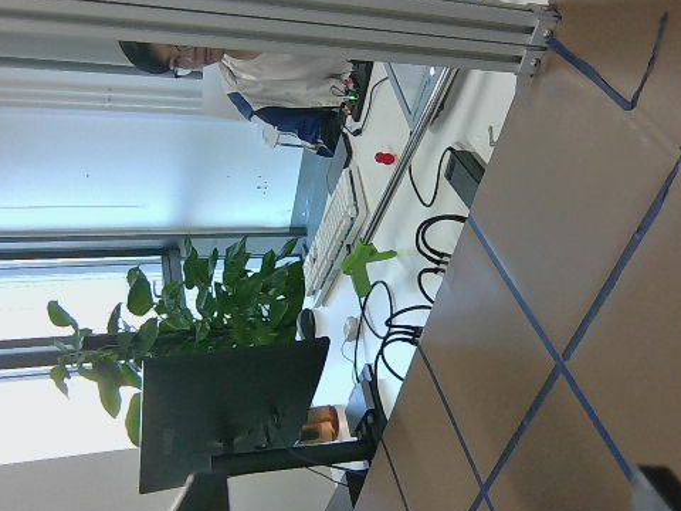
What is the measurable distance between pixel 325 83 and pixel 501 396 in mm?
1039

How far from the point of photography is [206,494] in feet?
0.443

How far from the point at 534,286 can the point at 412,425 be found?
39.6cm

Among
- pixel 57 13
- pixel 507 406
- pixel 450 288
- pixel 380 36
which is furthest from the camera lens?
pixel 450 288

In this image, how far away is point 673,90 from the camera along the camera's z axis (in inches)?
19.78

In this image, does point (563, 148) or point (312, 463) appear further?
point (312, 463)

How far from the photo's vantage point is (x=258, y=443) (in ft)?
4.372

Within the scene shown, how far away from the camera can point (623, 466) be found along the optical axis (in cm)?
57.2

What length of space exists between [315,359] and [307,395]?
0.108m

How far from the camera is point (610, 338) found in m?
0.581

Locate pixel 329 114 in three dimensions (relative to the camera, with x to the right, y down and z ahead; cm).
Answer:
(-2.7, -36.2, 168.9)

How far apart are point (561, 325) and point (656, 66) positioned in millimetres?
261

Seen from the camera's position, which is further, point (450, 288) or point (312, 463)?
point (312, 463)

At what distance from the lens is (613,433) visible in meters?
0.582

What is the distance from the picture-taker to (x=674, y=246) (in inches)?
19.99

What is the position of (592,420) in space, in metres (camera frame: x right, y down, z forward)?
(0.236, 0.155, 0.609)

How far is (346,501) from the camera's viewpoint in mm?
1332

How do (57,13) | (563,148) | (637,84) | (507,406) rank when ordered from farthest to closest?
(507,406)
(563,148)
(637,84)
(57,13)

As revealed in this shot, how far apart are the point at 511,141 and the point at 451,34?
161 mm

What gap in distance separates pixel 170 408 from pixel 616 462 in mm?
798

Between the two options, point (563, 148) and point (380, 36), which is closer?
point (380, 36)

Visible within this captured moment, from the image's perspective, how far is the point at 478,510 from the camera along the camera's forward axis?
821mm

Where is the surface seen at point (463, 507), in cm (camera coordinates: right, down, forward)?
(16.0, 32.8, 85.7)
